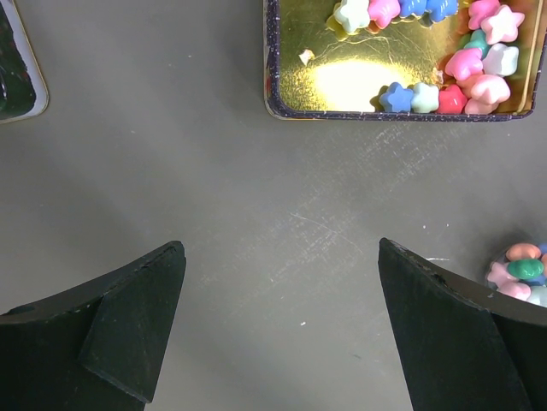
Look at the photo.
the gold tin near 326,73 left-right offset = 3.2 centimeters right
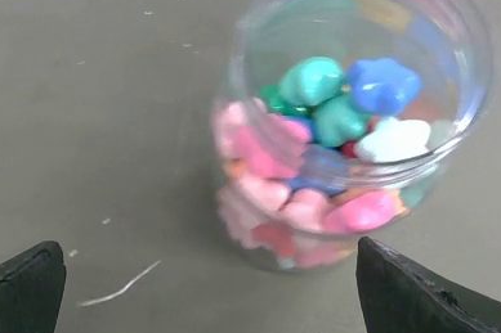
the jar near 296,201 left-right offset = 3.0 centimeters right
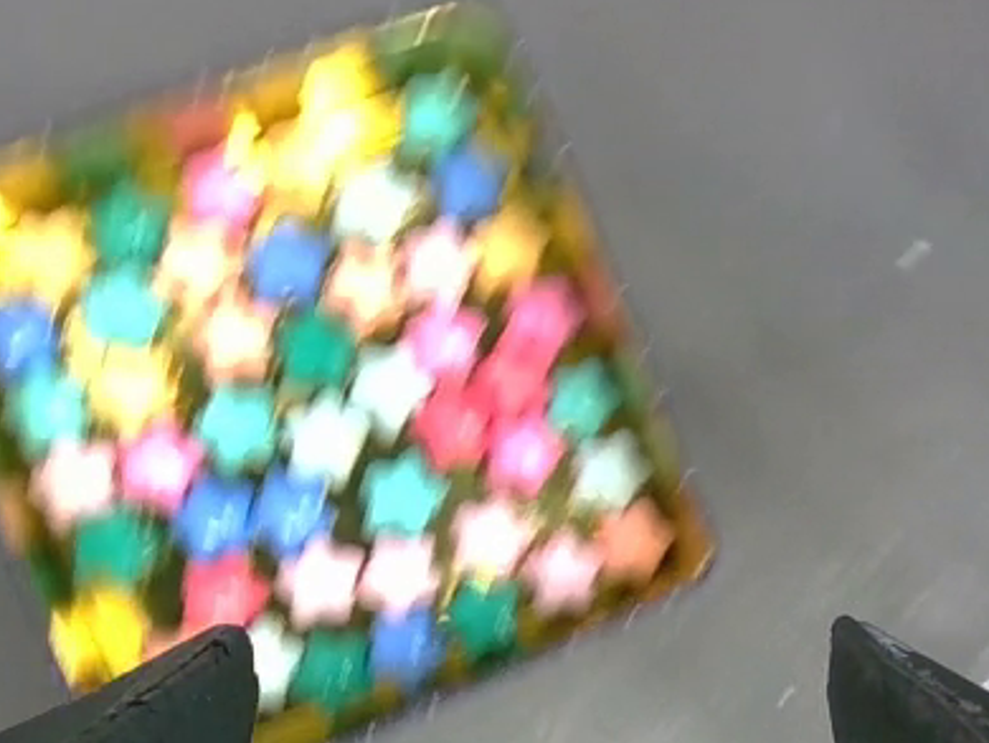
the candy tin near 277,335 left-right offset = 7.6 centimeters left
